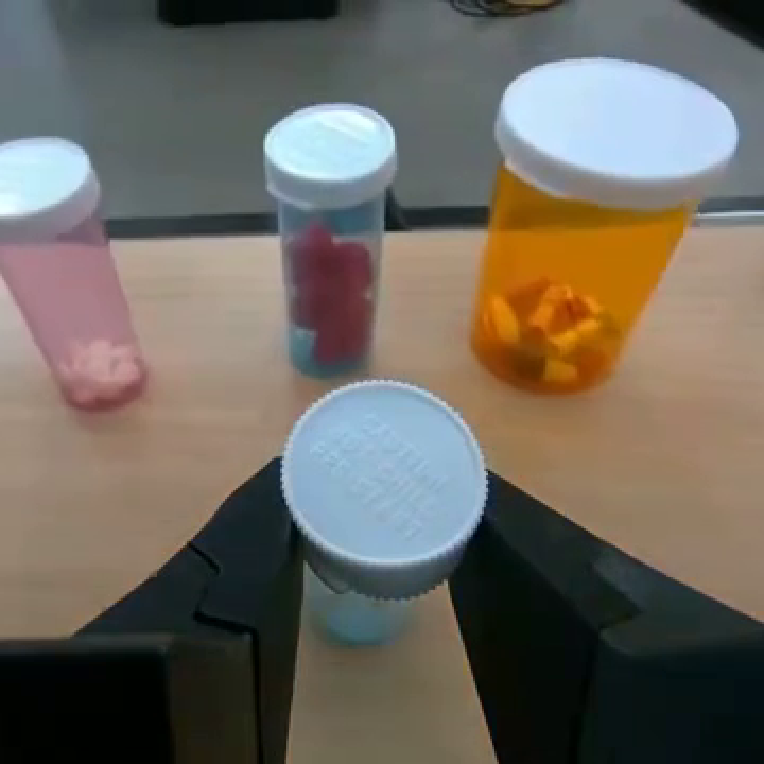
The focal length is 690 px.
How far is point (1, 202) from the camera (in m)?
0.127
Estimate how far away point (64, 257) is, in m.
0.136
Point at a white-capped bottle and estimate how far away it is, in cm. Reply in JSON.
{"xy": [385, 506], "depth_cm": 8.6}
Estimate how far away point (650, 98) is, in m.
0.138
